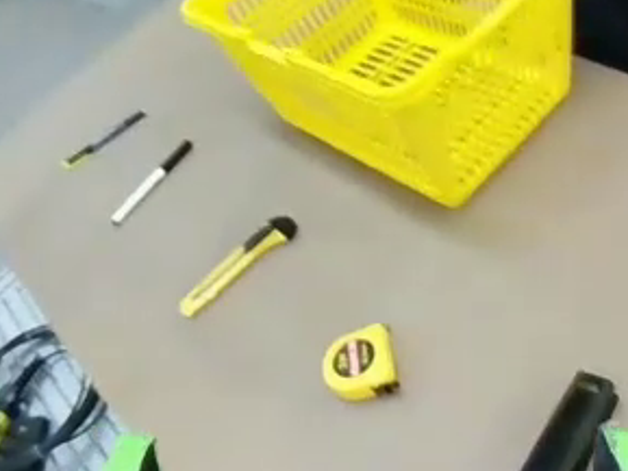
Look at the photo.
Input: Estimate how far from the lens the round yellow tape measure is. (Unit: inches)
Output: 25 inches
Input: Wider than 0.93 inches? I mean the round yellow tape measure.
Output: yep
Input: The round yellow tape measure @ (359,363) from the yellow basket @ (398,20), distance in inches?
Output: 18 inches
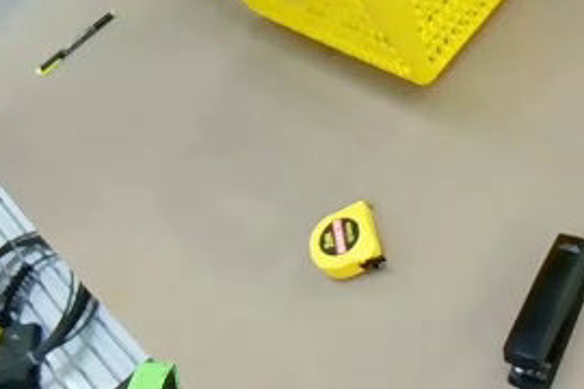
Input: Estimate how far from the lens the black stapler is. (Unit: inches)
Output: 21 inches
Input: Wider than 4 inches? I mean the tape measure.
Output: nope
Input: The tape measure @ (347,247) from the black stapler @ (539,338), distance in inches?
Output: 8 inches
